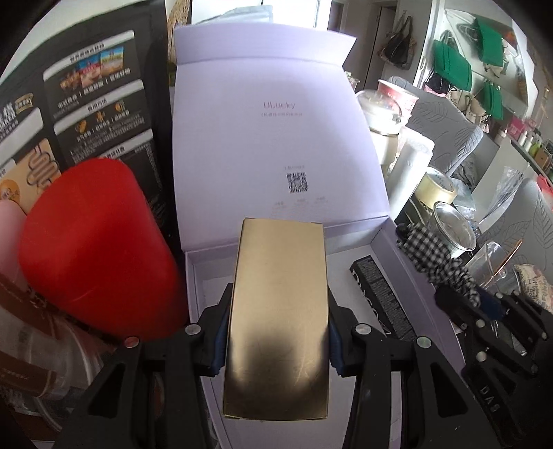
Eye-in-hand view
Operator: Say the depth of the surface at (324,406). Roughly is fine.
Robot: 6 cm
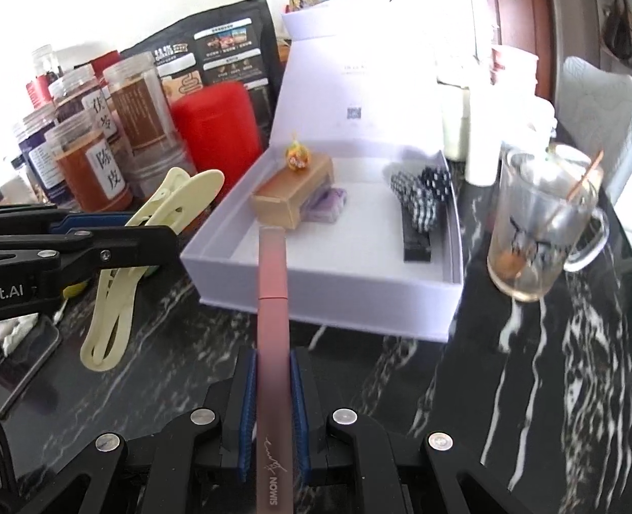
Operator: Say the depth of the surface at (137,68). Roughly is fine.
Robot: 24 cm
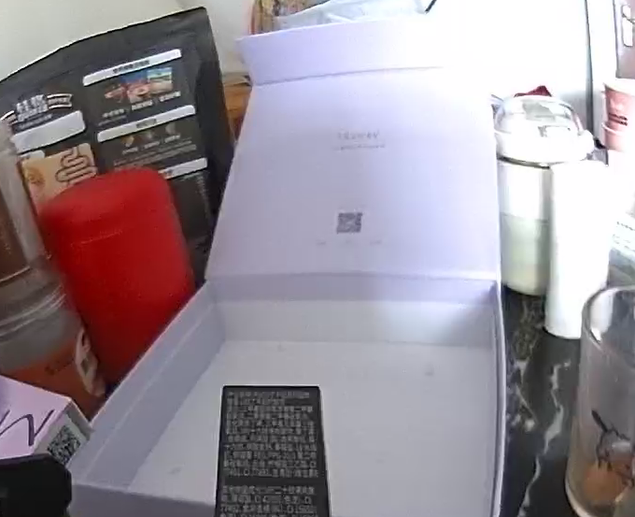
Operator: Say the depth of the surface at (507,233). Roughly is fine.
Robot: 46 cm
